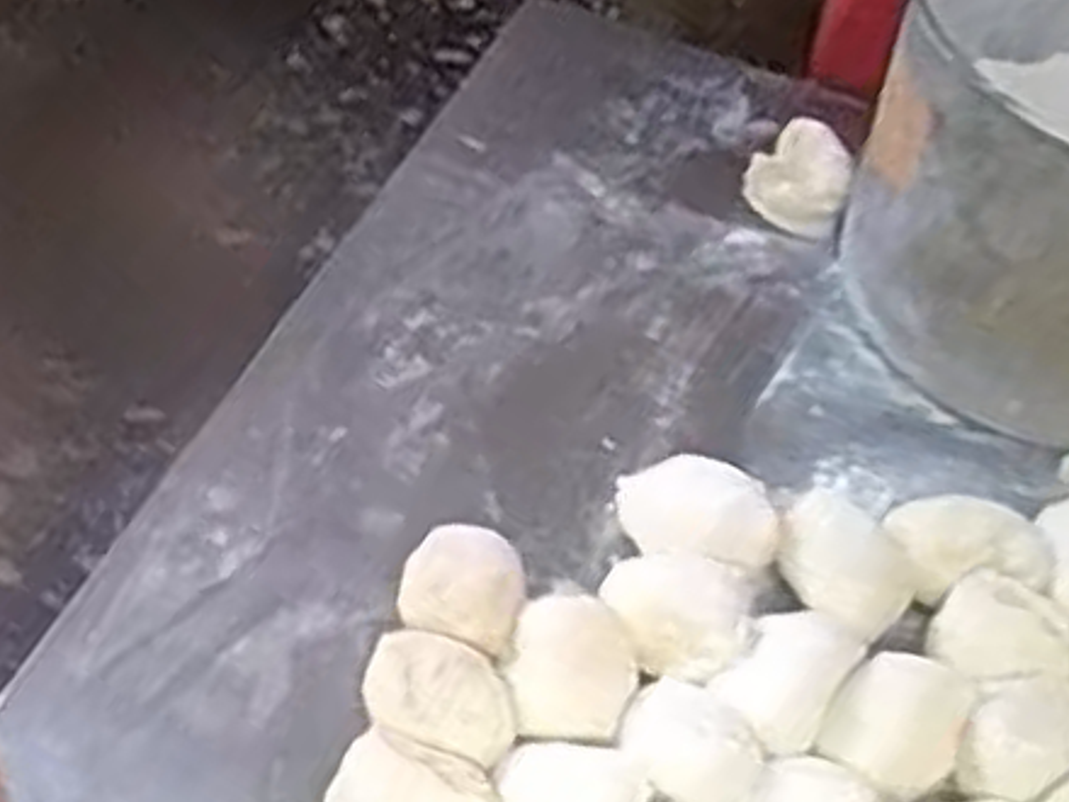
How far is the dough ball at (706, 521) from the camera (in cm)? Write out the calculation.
Edges: (614, 495), (780, 523)
Real size ≈ 6.3 cm
Apparent size = √((780 - 614)² + (523 - 495)²) = 168 px
Focal length ≈ 1530 px
Depth = focal length · real size / apparent size = 1530 · 6.3 / 168 = 57.4 cm
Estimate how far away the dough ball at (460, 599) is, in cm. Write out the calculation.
Edges: (405, 562), (525, 603)
Real size ≈ 4.5 cm
Apparent size = √((525 - 405)² + (603 - 562)²) = 127 px
Depth = focal length · real size / apparent size = 1530 · 4.5 / 127 = 54.2 cm
